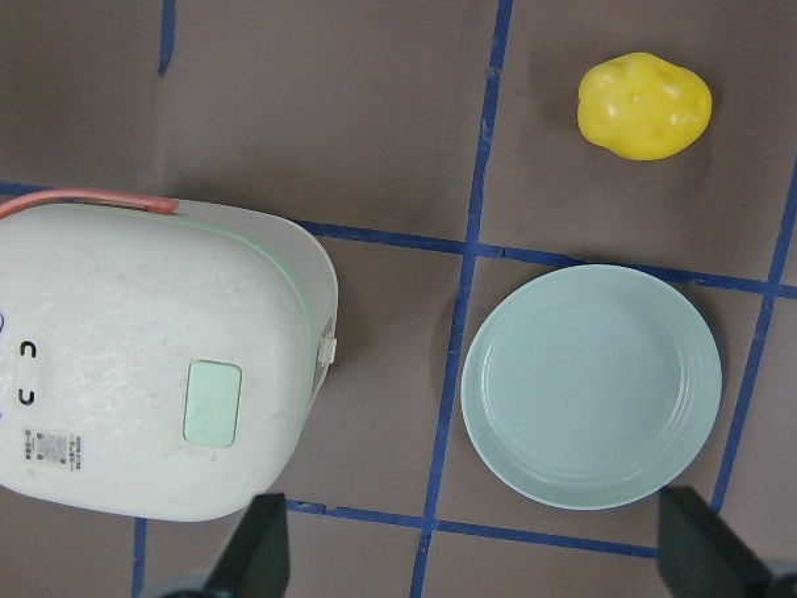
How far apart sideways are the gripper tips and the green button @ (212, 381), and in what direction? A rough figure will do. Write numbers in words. left twelve centimetres
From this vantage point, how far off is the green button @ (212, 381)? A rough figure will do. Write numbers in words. thirty-one centimetres
